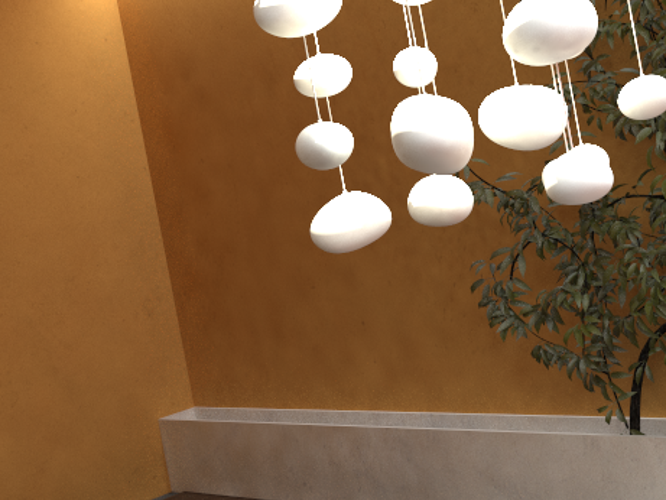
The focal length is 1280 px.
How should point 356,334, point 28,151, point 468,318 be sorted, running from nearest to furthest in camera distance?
point 468,318
point 356,334
point 28,151

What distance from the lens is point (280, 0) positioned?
61.8 inches

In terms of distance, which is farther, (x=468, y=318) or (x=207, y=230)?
(x=207, y=230)

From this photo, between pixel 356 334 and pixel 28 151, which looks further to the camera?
pixel 28 151

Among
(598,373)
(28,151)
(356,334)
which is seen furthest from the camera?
(28,151)

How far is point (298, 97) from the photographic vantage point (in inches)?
239

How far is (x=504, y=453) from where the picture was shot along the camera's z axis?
5.22m

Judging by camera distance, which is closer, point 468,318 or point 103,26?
point 468,318

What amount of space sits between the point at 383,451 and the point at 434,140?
442 cm

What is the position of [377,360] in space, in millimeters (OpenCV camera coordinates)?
(209, 514, 6021)

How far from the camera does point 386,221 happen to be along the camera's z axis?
181cm

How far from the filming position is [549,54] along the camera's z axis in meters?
1.41

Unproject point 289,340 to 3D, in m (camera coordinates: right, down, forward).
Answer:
(-0.22, 0.45, 6.45)

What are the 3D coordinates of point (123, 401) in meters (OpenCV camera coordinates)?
(-1.11, 0.80, 6.84)

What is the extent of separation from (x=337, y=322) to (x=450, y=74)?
4.69 feet

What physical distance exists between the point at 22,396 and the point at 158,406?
822 millimetres

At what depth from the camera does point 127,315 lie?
271 inches

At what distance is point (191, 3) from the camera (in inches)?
257

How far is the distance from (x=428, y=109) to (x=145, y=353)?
18.6 feet

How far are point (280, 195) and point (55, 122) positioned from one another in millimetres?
1317

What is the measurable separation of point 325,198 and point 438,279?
0.75 metres

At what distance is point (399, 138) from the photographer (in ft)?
4.80

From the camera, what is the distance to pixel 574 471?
4.98 meters
